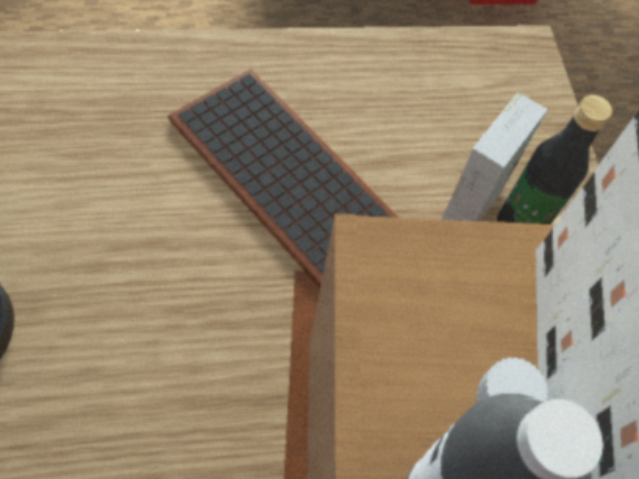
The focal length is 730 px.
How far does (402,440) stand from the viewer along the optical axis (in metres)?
0.466

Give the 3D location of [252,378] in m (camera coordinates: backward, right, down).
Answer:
(-0.773, -0.070, 0.145)

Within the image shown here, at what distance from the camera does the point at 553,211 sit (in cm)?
80.0

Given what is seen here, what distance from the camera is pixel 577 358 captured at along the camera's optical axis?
42.7 centimetres

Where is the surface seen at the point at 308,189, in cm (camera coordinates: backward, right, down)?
(-86.4, -1.3, -6.0)

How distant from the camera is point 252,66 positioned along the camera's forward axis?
38.16 inches

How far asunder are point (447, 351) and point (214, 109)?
523mm

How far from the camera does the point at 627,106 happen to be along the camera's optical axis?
2.154 metres

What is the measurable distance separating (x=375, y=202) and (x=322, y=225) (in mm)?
74

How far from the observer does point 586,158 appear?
2.408 ft

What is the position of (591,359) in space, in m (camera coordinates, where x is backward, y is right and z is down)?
(-0.406, 0.152, 0.067)

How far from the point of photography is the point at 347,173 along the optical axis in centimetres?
87.9

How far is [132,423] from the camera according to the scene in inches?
29.24

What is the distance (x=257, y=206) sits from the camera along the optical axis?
33.52 inches

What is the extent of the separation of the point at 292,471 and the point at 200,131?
412mm
